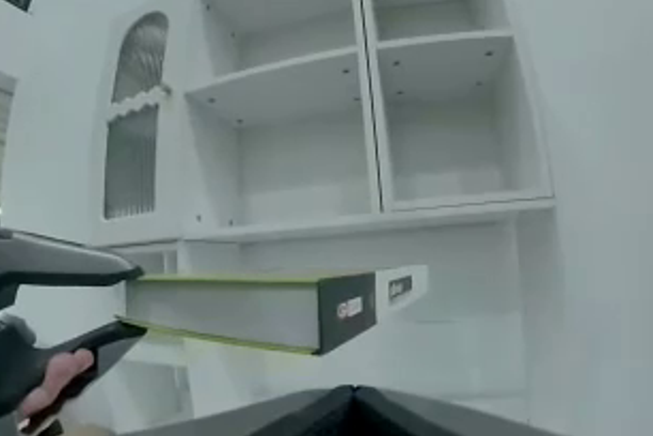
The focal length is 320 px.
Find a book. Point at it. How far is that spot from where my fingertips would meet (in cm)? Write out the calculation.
Where the fingertips would meet: at (331, 378), depth ≈ 10.7 cm
Book: at (252, 308), depth ≈ 13.8 cm
Forward = object depth − fingertip depth = 13.8 − 10.7 = 3.1 cm
Right of the fingertips ≈ -3.7 cm
Down from the fingertips ≈ -1.6 cm
Straight-line distance = √(forward² + right² + down²) = √(3.1² + (-3.7)² + (-1.6)²) = 5.1 cm
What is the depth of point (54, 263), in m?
0.135
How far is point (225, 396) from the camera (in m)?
0.676
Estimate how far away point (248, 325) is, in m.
0.139
